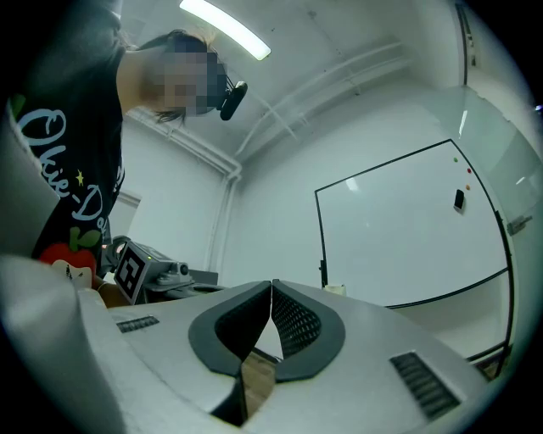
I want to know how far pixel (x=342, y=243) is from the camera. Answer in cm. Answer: 71.6 centimeters.
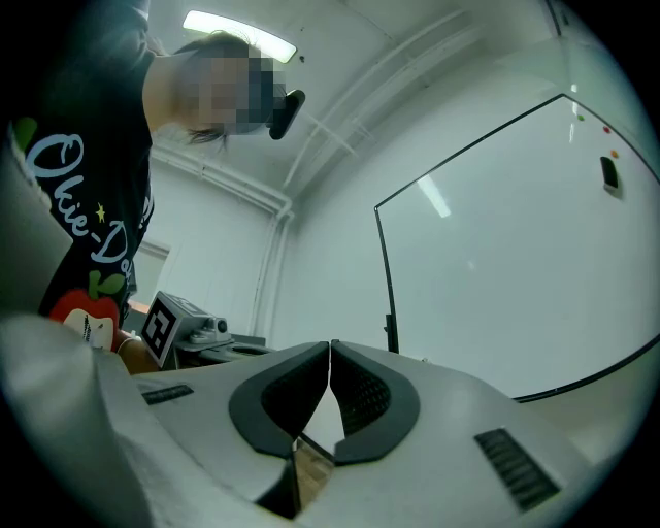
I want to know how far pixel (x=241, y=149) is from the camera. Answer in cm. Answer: 185.8 centimeters.
